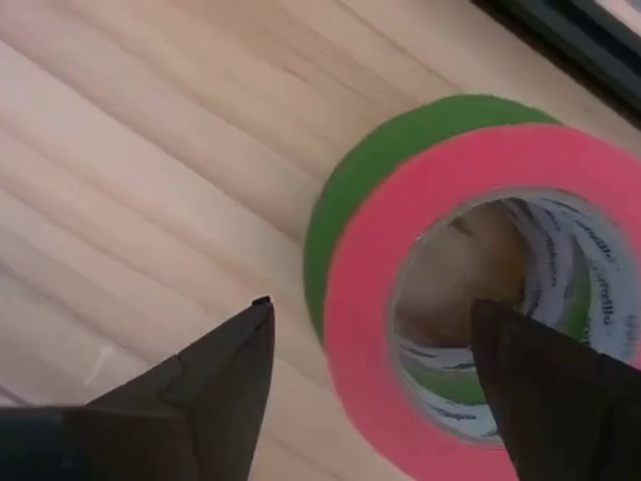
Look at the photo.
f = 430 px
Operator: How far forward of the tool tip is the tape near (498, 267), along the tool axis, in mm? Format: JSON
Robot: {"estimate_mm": 93}
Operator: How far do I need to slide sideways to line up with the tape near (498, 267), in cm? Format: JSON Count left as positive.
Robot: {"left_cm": -6.6}
